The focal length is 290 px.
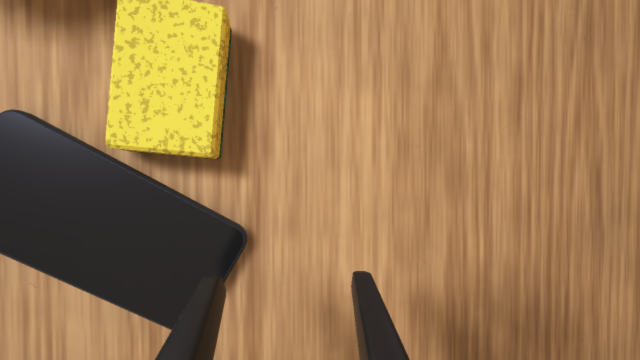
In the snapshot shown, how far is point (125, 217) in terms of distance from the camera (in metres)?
0.17

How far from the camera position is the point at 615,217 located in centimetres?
24.8

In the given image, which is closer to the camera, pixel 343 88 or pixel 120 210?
pixel 120 210

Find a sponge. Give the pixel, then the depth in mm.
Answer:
(169,78), 159 mm

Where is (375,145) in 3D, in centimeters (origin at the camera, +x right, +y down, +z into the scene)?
(4.0, -2.5, 20.9)

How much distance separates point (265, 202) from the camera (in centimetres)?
19.5

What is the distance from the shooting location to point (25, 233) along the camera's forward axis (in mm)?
163

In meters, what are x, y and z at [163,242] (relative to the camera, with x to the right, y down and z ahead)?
(-0.096, 0.038, 0.176)

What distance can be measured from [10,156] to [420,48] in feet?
0.88

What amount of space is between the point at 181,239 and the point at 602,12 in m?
0.38

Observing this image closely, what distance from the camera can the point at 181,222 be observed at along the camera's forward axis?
17.8 cm

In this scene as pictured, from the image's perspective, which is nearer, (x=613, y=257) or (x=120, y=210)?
(x=120, y=210)

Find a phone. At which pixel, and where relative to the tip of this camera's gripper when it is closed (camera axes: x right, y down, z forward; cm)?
(106, 223), offset (-11.4, -1.5, 5.6)

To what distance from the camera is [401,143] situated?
212 mm

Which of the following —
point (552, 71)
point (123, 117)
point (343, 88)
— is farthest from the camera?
point (552, 71)

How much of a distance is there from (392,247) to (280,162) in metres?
0.10

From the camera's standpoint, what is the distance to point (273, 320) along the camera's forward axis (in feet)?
0.65

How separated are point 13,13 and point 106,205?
12.5 centimetres

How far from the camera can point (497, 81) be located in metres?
0.23
